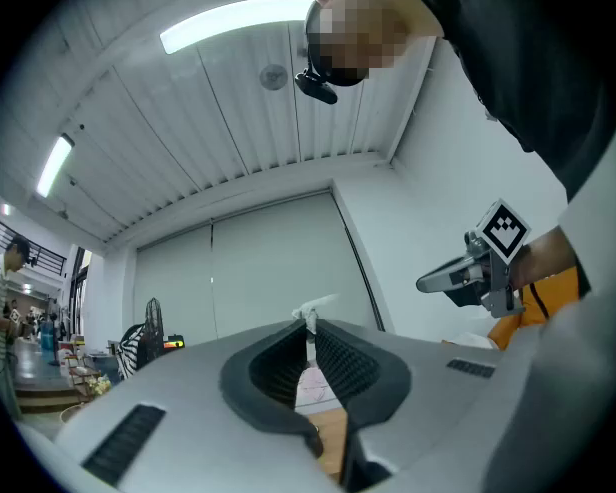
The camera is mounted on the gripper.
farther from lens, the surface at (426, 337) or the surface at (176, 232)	the surface at (176, 232)
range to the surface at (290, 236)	1.70 m
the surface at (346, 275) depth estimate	1.56 m
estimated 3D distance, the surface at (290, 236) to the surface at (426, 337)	1.76 m
